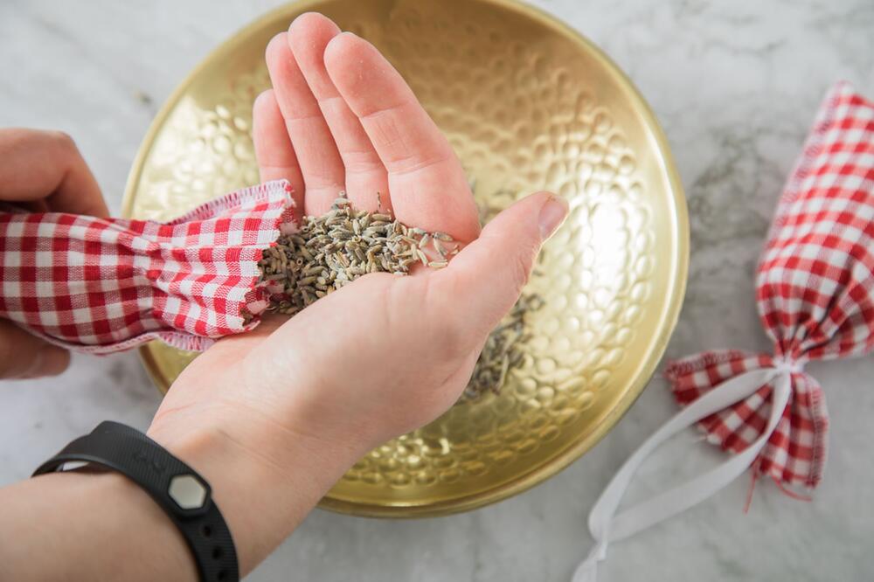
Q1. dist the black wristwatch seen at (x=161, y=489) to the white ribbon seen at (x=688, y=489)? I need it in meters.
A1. About 0.220 m.

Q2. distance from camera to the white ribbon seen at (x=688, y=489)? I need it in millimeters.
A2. That's 394 mm.

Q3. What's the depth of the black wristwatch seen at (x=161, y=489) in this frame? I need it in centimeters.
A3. 27.1 cm from the camera.

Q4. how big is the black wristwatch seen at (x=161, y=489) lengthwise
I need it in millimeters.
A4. About 57 mm.

